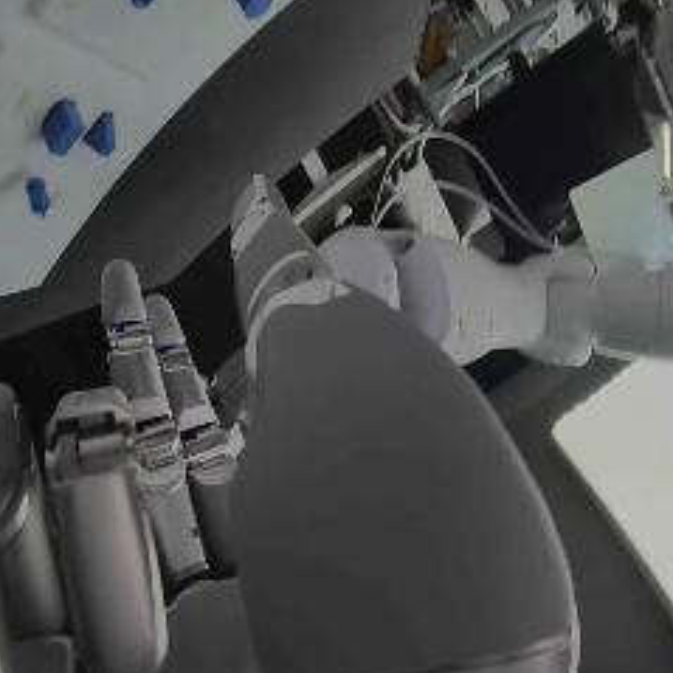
The image puts point (187, 114) at a depth of 29.3 centimeters.
Between point (336, 116) and point (536, 187), the one more in the foreground is point (336, 116).
Point (187, 218) is at a depth of 52.2 centimeters.
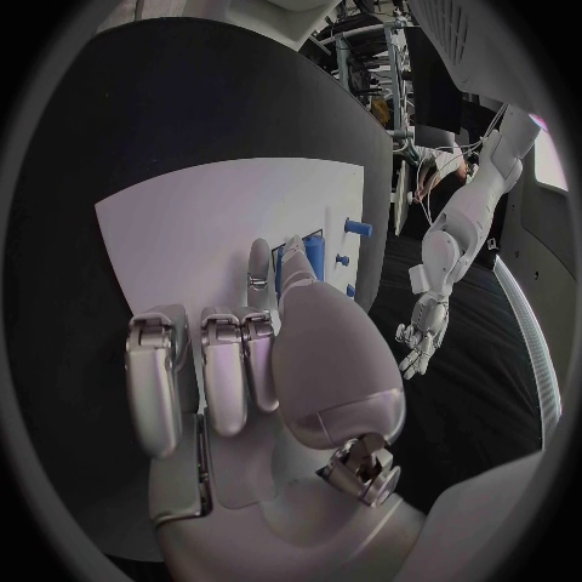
The image puts point (404, 207) at a depth of 146.1 centimeters.
Between point (304, 233) and point (405, 301), the one more in the foreground is point (304, 233).
Point (336, 269) is at a depth of 27.2 centimeters.
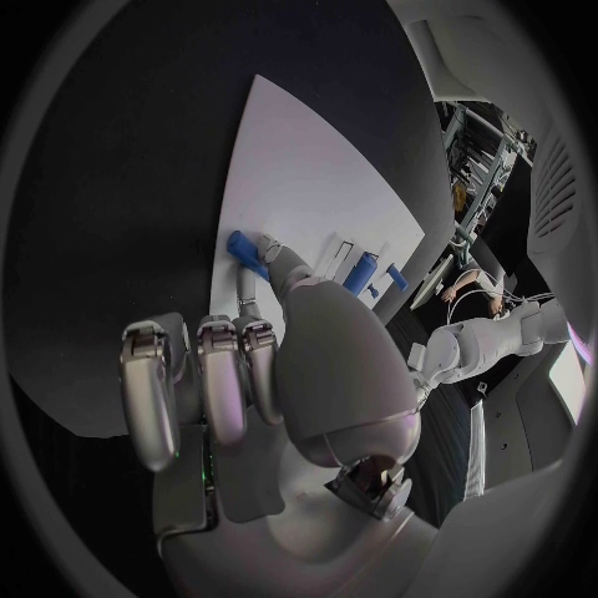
The image puts point (168, 257) at a depth of 9.7 centimeters.
Between point (253, 160) and point (390, 213), the one more in the foreground is point (253, 160).
Point (330, 162) is at a depth of 11.3 centimeters.
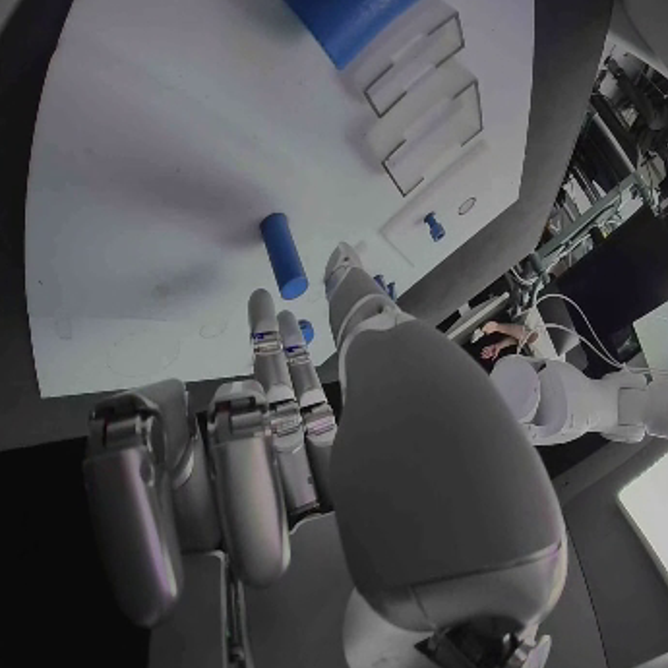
The image puts point (246, 242) at a depth of 16.0 centimeters.
Between point (235, 122) and point (574, 521), the one more in the foreground is point (235, 122).
Point (558, 477) is at a depth of 195.1 centimeters.
